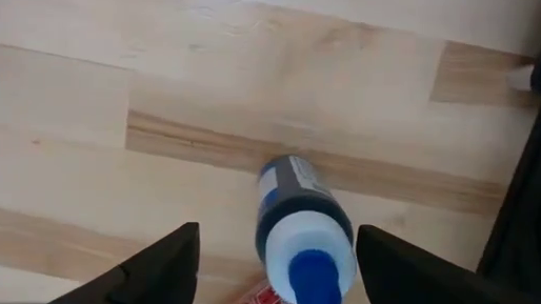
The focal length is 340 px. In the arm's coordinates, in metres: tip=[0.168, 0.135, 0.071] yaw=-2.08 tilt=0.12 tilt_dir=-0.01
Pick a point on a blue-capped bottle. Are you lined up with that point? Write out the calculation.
Blue-capped bottle: at (304, 226)
Where the gripper would land: (281, 238)
Error right in the image ≈ 0.006 m
Error up in the image ≈ 0.005 m
Image right, in the arm's axes = (cos(yaw), sin(yaw)) = (cos(-2.08), sin(-2.08)) = (-0.487, -0.873)
Image up, in the arm's axes = (-sin(yaw), cos(yaw)) = (0.873, -0.487)
Move = error right × image right + error up × image up = 0.006 × (-0.487, -0.873) + 0.005 × (0.873, -0.487) = (0.001, -0.008) m
New position = tip + move = (0.168, 0.135) + (0.001, -0.008) = (0.169, 0.127) m
Length of the move = √(0.001² + (-0.008)²) = 0.008 m
Lined up (within 0.02 m)? 0.008 < 0.02, so yes
